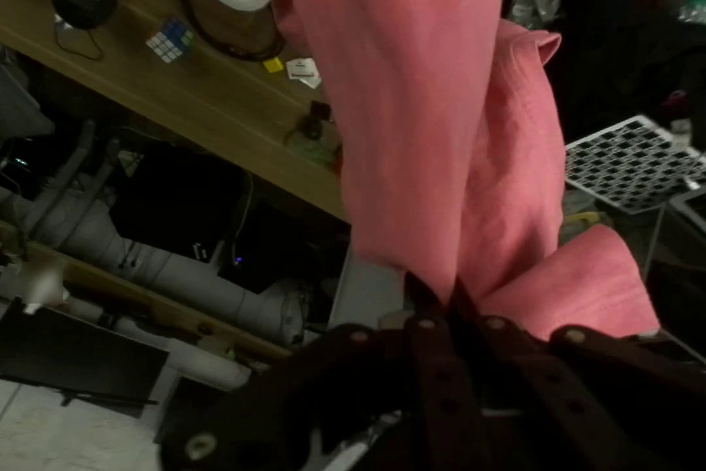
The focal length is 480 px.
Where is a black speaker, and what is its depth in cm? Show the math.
Location: (175, 205)
Edge pixels: (127, 183), (231, 216)
Span in the image = √((231 - 127)² + (216 - 183)²) = 109 px
True span ≈ 52.2 cm
Depth = focal length · true span / span in the image = 480 · 52.2 / 109 = 229.9 cm
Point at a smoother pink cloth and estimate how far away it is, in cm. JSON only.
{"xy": [431, 67], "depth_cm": 14.3}
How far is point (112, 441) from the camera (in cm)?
241.8
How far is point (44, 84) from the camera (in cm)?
224.4
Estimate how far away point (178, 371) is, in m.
2.694
